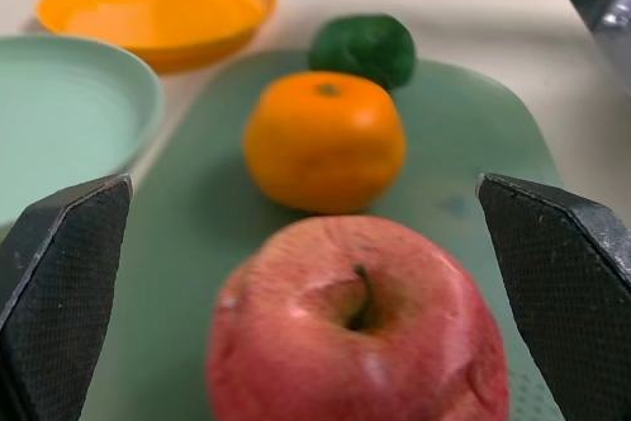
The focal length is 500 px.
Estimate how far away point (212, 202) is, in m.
0.242
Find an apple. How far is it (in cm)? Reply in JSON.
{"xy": [356, 349], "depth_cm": 11.1}
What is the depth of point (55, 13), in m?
0.395
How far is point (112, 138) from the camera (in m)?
0.282
